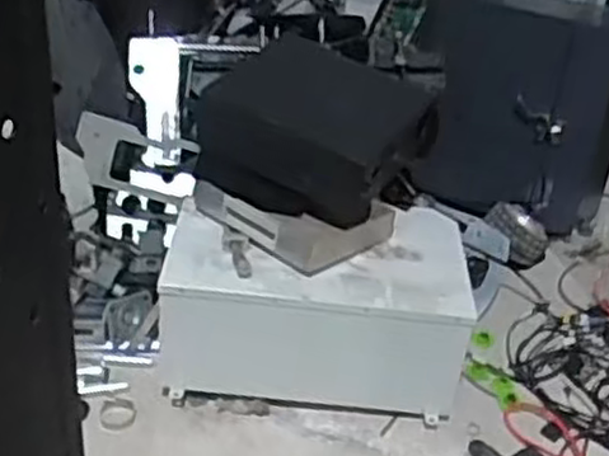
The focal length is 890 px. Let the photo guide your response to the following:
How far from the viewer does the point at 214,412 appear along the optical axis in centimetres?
126.2

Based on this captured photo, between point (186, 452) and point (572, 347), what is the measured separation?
662 mm

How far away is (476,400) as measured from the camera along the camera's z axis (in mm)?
1313

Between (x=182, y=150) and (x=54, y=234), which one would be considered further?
(x=182, y=150)

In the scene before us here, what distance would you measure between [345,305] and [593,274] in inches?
26.34

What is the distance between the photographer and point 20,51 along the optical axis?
293mm

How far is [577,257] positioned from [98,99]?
3.049ft

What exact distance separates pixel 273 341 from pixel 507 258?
1.883 ft

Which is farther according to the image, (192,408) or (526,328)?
(526,328)

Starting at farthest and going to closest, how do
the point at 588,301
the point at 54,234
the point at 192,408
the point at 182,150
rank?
the point at 588,301 → the point at 182,150 → the point at 192,408 → the point at 54,234

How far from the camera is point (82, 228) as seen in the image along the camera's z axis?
145.3 centimetres

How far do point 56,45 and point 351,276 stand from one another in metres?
0.612

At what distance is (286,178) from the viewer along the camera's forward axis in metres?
1.299

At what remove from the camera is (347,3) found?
2715mm

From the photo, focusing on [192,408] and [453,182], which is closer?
[192,408]

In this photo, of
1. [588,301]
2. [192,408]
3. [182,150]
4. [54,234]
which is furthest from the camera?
[588,301]

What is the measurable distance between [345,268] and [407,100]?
0.386m

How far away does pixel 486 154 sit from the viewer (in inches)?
65.70

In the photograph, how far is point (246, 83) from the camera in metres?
1.466

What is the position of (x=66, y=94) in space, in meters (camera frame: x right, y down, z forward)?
(-0.384, -0.213, 1.459)

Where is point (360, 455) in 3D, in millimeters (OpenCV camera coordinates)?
(79, 322, 1230)

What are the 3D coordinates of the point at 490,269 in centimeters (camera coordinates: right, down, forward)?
(32.6, 7.5, 155.1)

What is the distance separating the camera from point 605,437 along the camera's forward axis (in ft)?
4.205
